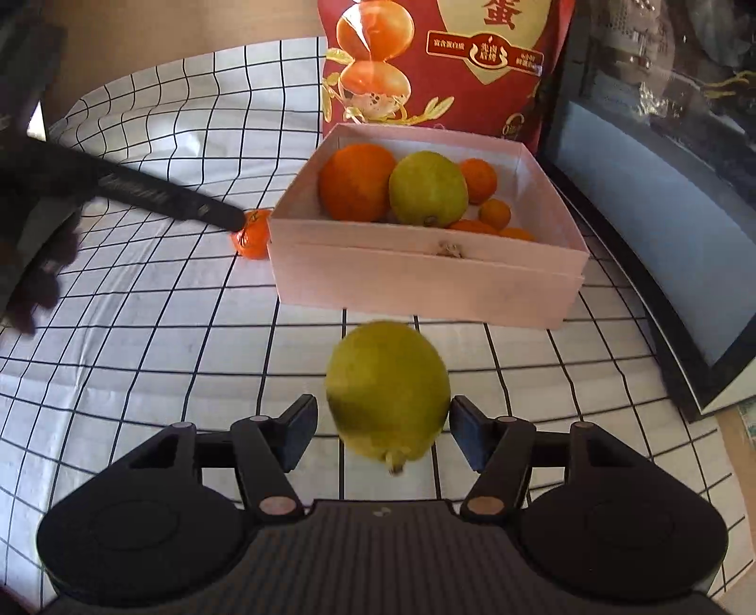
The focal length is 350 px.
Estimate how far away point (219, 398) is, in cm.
19.2
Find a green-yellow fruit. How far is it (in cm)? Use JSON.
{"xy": [426, 184], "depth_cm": 23.7}
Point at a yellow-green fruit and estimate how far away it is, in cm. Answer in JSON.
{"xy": [387, 379], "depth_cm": 11.2}
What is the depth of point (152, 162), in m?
0.354
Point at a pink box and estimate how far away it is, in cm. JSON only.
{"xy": [326, 263], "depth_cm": 21.3}
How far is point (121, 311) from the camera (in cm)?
23.5
